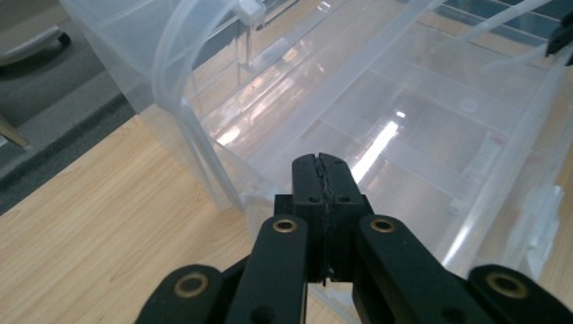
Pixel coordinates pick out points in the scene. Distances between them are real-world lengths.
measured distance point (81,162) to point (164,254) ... 19.7 centimetres
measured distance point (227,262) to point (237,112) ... 20.7 centimetres
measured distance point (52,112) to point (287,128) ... 131.1 centimetres
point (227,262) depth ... 32.4 centimetres
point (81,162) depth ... 41.0 centimetres
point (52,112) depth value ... 123.7 centimetres
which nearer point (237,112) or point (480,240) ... point (480,240)
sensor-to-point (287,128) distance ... 40.4 centimetres
